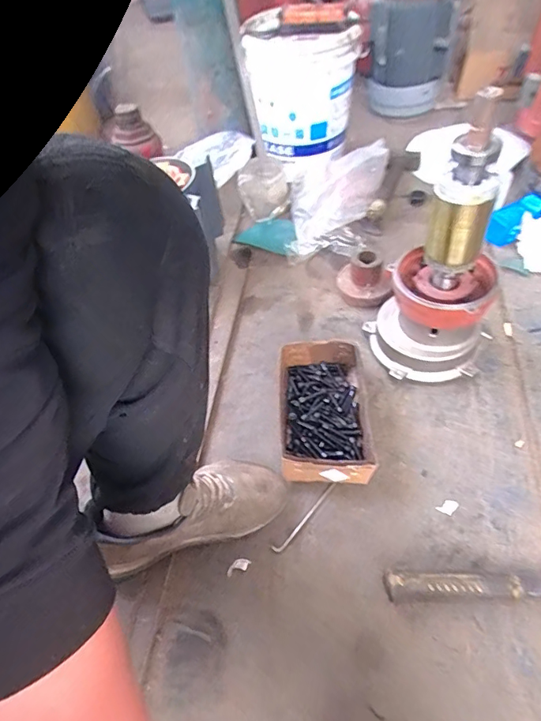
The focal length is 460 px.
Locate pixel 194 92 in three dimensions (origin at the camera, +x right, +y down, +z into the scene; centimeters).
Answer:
(-19.1, -67.1, 118.1)

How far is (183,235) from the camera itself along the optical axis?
32.2 cm

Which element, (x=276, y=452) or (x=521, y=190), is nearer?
(x=276, y=452)

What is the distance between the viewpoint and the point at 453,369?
793mm

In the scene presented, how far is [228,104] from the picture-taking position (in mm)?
1145

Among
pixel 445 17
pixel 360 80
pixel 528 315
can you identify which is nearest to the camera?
pixel 528 315

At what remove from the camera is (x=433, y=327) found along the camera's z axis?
74.8 centimetres

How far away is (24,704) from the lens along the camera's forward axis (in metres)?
0.268

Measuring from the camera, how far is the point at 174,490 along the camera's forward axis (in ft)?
1.771

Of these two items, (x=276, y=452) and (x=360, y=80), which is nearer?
(x=276, y=452)

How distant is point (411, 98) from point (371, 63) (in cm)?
14.6

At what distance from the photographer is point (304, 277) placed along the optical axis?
1007mm

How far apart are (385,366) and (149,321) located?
0.595 meters

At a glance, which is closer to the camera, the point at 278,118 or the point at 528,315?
the point at 528,315

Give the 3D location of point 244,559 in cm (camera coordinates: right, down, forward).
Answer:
(-3.8, 28.6, 65.9)

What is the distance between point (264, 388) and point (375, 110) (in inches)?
41.51

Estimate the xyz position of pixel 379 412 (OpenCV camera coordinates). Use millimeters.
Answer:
(184, 89, 787)

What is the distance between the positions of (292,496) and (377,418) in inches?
7.75

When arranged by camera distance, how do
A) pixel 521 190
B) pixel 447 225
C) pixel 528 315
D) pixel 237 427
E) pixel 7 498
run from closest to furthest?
pixel 7 498 < pixel 447 225 < pixel 237 427 < pixel 528 315 < pixel 521 190

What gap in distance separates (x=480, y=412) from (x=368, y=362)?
0.204 metres

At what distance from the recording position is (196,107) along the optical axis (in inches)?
47.15

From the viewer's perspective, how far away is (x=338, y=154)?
118.6 cm

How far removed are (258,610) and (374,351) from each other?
0.477 m
